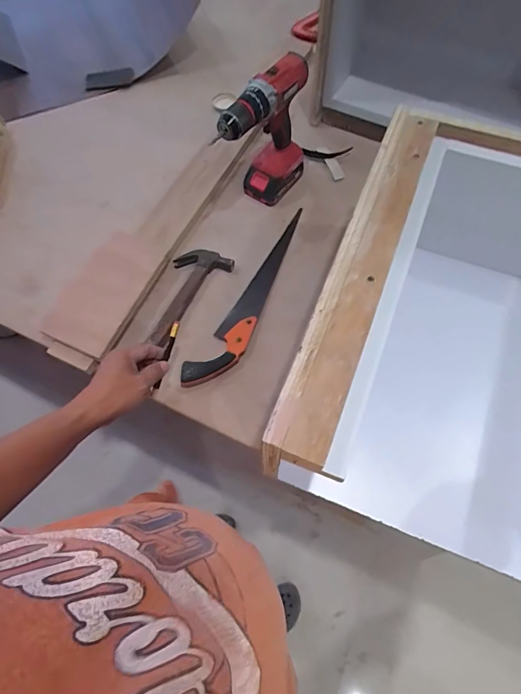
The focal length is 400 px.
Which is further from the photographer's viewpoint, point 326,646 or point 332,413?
point 326,646

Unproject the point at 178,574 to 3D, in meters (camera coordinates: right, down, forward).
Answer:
(-0.061, 0.168, 0.293)

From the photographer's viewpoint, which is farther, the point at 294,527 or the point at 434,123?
the point at 294,527

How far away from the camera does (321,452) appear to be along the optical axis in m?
0.35

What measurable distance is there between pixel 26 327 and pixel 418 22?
3.052 feet

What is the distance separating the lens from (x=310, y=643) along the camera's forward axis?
3.636 feet

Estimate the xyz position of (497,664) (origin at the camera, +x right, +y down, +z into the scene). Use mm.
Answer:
(620, 833, 1041)

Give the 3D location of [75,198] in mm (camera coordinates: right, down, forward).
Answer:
(-409, -327, 877)

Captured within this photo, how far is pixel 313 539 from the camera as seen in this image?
1221mm

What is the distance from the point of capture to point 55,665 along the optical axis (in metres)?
0.20

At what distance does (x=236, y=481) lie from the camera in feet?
4.26

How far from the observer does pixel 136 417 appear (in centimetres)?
130.3

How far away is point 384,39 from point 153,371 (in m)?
0.79

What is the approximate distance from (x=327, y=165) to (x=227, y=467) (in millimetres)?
948

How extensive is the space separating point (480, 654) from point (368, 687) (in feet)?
1.05

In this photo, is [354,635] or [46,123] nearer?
[46,123]

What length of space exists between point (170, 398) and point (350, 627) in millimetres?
962

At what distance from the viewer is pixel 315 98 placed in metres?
0.82

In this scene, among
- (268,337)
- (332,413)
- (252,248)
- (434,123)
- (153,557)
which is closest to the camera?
(153,557)

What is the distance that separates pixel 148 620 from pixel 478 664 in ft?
4.08

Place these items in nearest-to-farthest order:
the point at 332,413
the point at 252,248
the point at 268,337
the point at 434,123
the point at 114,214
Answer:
the point at 332,413, the point at 434,123, the point at 268,337, the point at 252,248, the point at 114,214

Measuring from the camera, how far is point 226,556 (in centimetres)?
35.6

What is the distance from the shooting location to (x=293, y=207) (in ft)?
2.53
